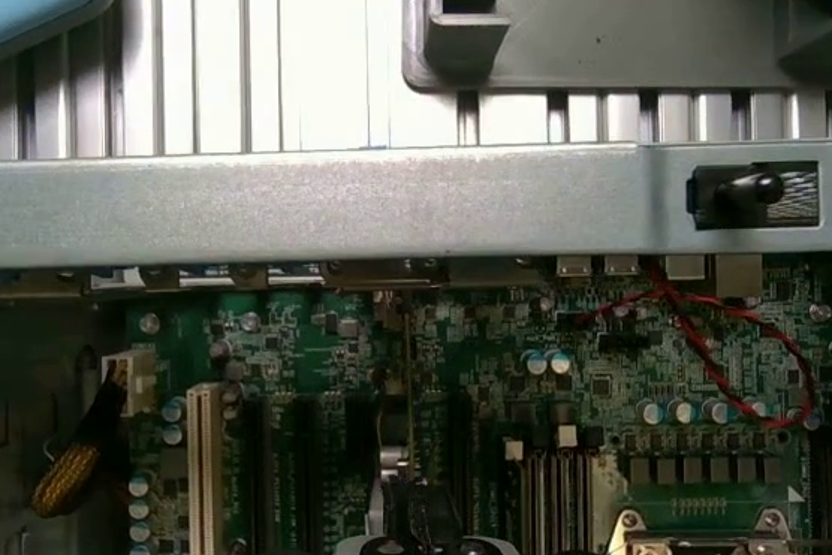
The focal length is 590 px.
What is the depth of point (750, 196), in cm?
8.1
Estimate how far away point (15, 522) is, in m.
0.182
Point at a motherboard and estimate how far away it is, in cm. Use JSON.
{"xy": [575, 428], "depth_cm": 23.4}
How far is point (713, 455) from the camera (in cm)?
23.1
